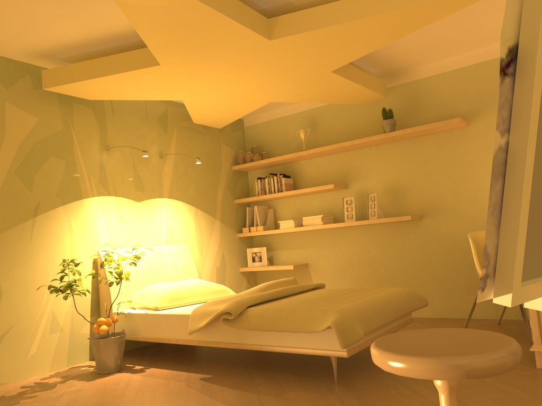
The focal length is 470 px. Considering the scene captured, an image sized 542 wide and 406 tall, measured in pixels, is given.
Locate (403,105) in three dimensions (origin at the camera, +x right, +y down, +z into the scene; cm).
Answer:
(131, -97, 466)

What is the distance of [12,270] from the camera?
11.2 ft

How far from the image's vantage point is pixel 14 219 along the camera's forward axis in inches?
137

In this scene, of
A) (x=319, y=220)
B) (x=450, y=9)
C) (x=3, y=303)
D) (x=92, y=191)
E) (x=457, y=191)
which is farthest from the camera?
(x=319, y=220)

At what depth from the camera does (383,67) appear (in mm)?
4454

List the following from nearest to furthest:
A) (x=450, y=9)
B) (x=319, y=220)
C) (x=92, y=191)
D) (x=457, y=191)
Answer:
(x=450, y=9)
(x=92, y=191)
(x=457, y=191)
(x=319, y=220)

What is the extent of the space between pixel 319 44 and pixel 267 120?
2462 mm

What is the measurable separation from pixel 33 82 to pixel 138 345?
2.39m

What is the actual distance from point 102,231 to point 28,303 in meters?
0.84

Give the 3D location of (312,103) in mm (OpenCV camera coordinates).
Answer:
(462, -1118, 5285)

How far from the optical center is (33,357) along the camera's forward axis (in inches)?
136

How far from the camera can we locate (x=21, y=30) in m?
3.18

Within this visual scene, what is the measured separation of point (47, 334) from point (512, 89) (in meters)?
3.80

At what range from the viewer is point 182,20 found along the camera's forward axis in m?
2.72

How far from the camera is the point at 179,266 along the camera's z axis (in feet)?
14.8

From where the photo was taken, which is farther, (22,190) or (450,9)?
(22,190)

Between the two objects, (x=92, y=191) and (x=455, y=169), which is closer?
(x=92, y=191)

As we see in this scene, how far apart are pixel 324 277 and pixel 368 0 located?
3.06 m

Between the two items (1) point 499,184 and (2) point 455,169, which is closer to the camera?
(1) point 499,184

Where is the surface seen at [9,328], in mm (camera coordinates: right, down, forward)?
(-1867, 898, 3355)

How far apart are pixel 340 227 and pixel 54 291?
2857 millimetres

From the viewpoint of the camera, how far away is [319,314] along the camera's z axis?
2640 millimetres

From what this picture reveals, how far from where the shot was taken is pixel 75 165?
3929 millimetres
